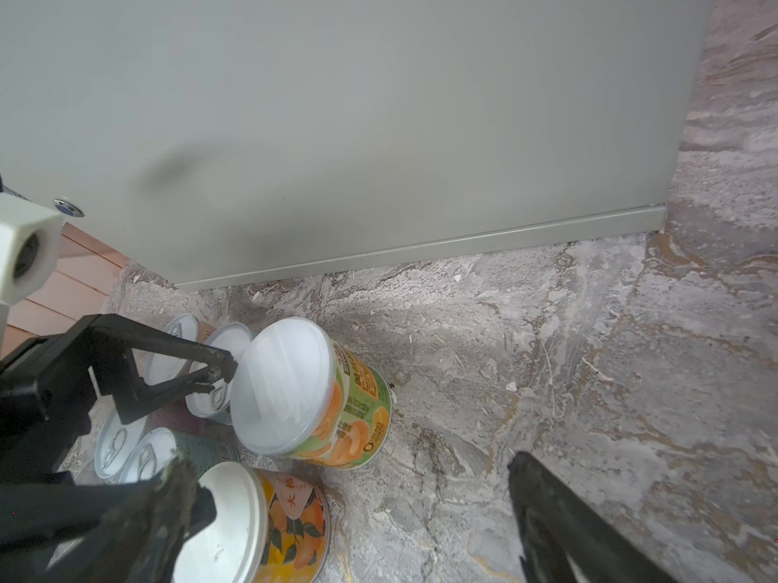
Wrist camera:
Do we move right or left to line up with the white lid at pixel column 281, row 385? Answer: Left
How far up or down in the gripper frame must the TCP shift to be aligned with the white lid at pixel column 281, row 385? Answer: 44mm down
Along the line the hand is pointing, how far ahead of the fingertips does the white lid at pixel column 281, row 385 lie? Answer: 81mm
